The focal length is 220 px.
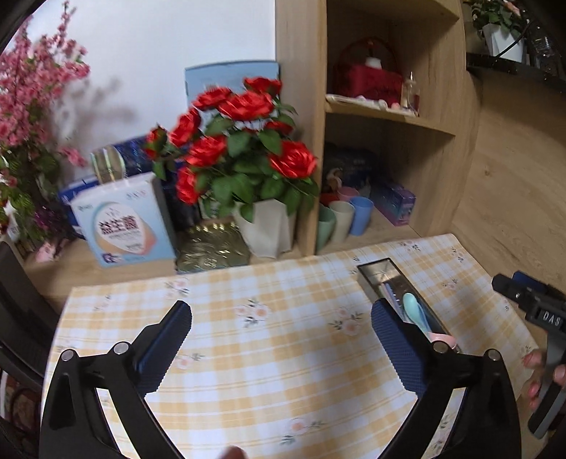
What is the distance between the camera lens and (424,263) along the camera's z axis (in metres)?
0.515

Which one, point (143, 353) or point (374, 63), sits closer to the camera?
point (143, 353)

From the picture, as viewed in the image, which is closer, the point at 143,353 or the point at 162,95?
the point at 143,353

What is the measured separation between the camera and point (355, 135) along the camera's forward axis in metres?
0.745

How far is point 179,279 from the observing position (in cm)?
47.1

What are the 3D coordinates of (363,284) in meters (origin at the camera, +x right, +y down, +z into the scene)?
(0.171, 0.116, 0.444)

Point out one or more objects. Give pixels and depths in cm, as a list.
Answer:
- white-blue box [123,221]: 46.6 cm
- tray [381,266]: 47.6 cm

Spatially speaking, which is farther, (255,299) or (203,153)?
(255,299)

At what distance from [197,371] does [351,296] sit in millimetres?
334

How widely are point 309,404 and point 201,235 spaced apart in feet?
1.804

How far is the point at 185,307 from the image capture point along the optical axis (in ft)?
0.322

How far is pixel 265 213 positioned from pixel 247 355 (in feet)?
0.911

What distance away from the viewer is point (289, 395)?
27.1 cm

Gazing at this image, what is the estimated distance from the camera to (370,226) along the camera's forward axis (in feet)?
2.308

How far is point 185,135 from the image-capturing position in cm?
32.2

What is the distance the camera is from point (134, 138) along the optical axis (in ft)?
1.528

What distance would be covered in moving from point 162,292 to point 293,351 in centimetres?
31.2

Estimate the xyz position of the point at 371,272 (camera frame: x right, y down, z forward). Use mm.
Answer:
(202, 96, 472)
